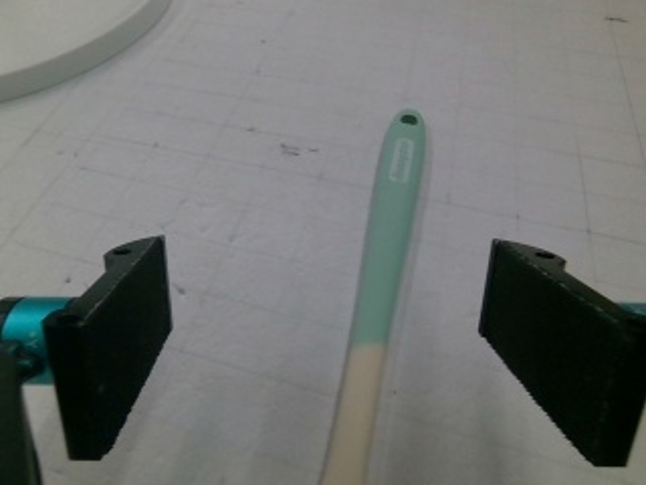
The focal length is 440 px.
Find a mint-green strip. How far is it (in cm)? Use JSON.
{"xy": [394, 192], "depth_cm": 16.4}
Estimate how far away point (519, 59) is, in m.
0.215
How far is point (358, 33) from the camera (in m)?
0.232
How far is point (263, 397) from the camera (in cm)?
12.2
